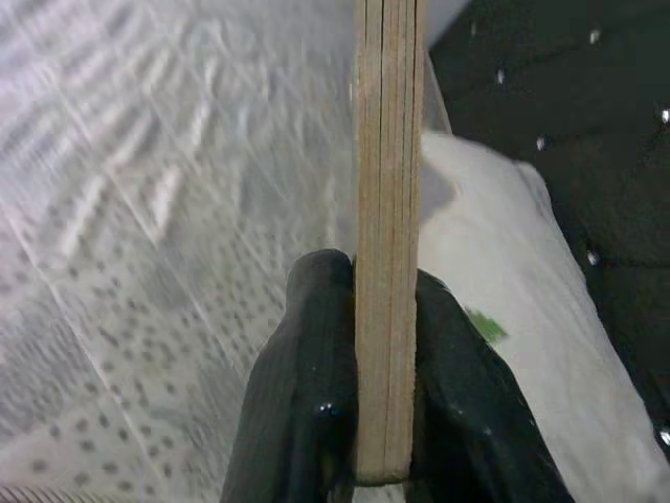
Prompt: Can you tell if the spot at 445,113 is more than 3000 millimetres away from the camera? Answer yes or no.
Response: no

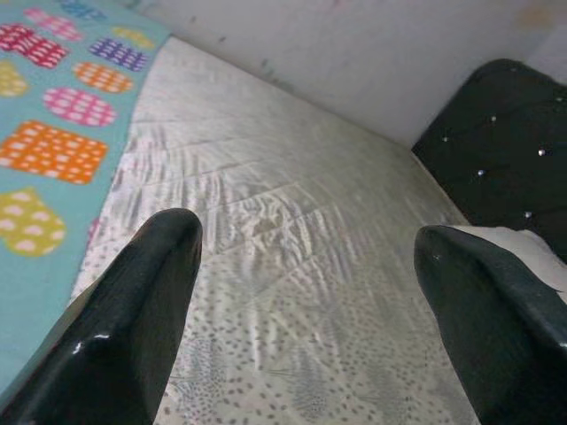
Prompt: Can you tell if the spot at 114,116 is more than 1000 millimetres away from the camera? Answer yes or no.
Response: no

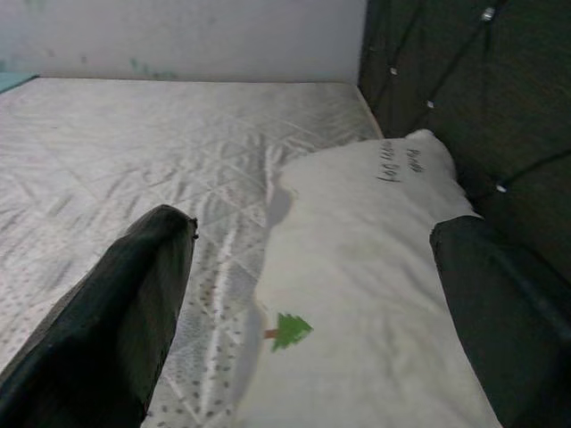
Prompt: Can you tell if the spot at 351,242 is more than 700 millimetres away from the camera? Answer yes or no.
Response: no

